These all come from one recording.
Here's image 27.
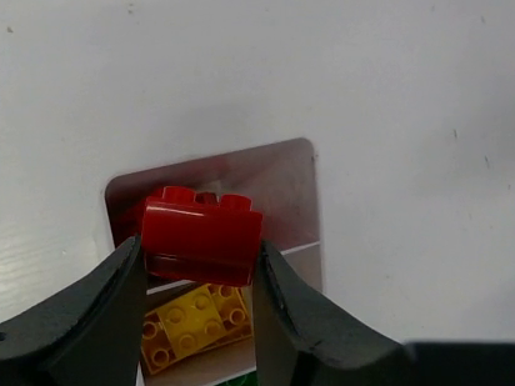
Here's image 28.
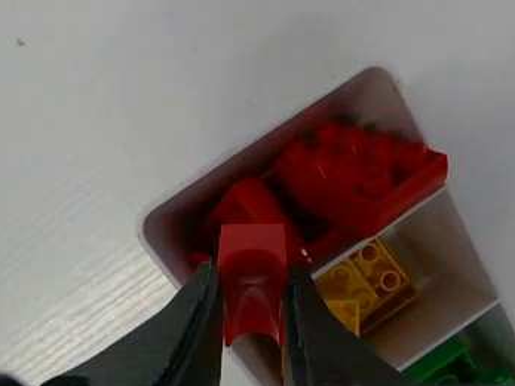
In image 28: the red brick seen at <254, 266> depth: 14 centimetres
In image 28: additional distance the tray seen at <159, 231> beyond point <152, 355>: 11 centimetres
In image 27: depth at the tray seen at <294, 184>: 24 centimetres
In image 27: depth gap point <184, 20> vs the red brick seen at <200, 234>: 22 centimetres
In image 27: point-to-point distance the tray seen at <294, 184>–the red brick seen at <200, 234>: 11 centimetres
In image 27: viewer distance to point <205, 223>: 13 centimetres
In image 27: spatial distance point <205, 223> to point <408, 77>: 33 centimetres
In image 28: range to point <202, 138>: 31 centimetres
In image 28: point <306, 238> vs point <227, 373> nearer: point <306, 238>
